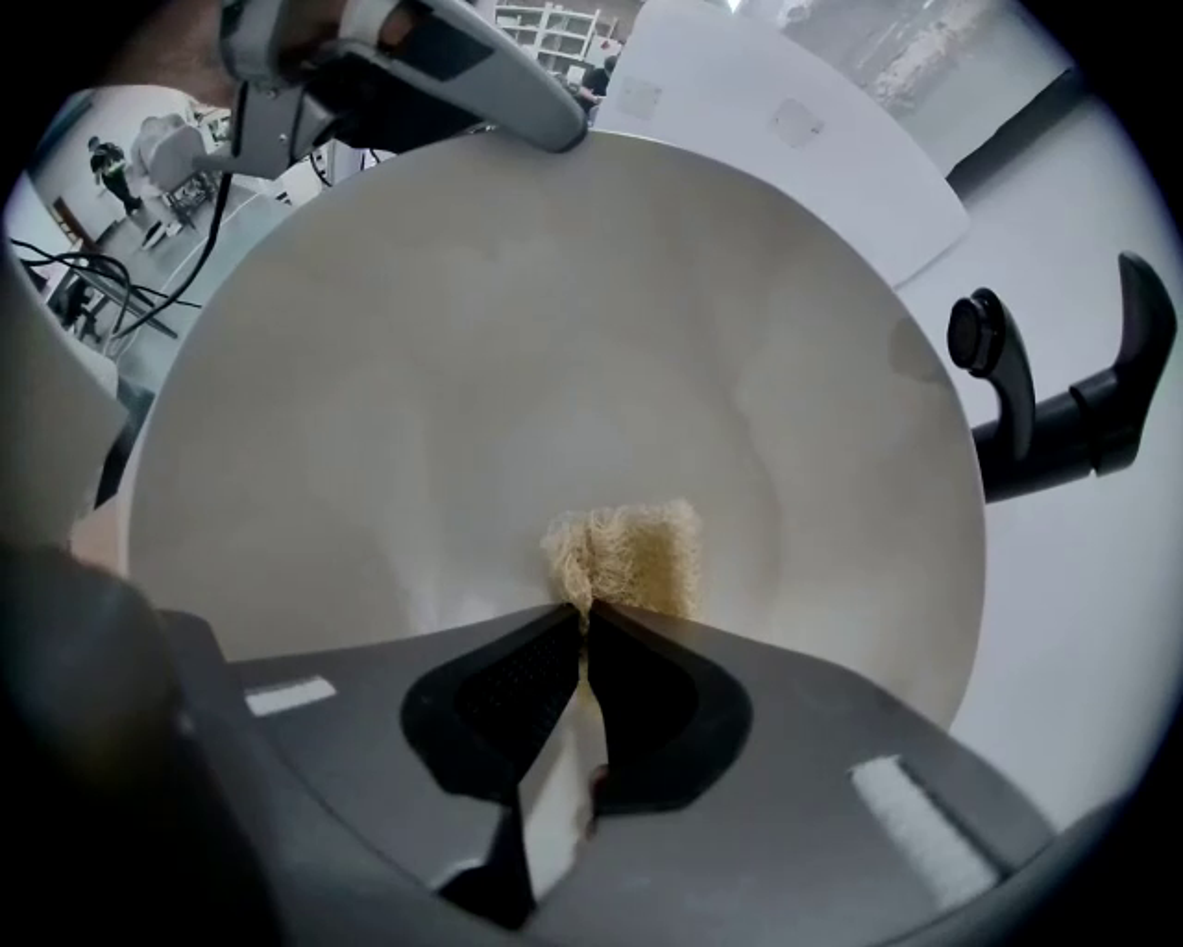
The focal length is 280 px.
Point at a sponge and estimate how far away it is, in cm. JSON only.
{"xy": [638, 553], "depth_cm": 11.0}
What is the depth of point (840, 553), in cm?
11.7
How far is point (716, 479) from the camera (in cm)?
11.9
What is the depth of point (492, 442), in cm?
11.0
